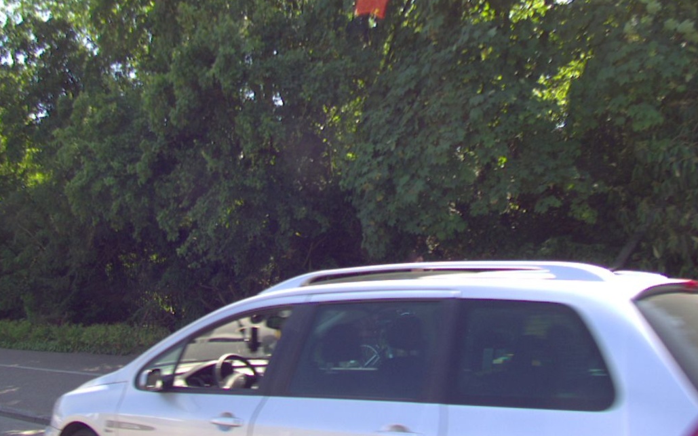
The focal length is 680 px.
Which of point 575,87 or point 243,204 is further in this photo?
point 243,204

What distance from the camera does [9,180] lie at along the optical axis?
20.4m

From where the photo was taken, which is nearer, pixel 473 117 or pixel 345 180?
pixel 473 117

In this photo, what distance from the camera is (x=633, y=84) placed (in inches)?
337

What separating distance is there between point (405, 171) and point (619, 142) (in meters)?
3.54

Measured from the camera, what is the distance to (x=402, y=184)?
9.51m

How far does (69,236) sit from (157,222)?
2.35 m

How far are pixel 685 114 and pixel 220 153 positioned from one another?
759cm

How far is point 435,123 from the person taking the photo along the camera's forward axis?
929 centimetres

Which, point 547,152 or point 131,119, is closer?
point 547,152

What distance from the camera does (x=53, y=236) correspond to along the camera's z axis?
16.7 m

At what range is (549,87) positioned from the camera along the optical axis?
28.3 feet

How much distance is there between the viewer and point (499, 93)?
29.6 feet

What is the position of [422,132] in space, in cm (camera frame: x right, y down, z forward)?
(96, -109, 941)

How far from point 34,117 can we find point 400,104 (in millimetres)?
15221

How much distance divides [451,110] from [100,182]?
728cm

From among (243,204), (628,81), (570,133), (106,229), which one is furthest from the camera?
(106,229)

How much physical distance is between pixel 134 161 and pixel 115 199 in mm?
1464

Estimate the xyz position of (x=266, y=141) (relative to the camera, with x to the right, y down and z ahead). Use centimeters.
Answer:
(-158, -141, 1294)

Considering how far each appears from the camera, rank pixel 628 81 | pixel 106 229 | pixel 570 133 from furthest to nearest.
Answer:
1. pixel 106 229
2. pixel 570 133
3. pixel 628 81

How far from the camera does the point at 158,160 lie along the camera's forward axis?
1369cm

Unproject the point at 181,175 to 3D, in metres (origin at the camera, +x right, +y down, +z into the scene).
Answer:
(-3.24, -0.81, 12.90)

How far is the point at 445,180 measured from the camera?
940cm
